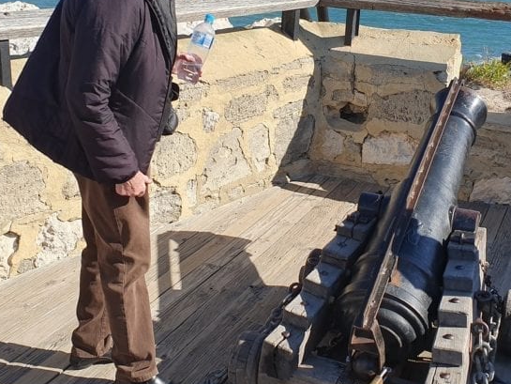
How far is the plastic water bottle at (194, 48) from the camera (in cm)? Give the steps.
Edge pixels: (209, 13), (184, 81)
Real size: about 30.5 cm
Apparent size = sqrt((209 - 184)^2 + (81 - 13)^2) = 72 px
Focal length: about 700 px
Distance = focal length * real size / apparent size = 700 * 30.5 / 72 = 296.5 cm
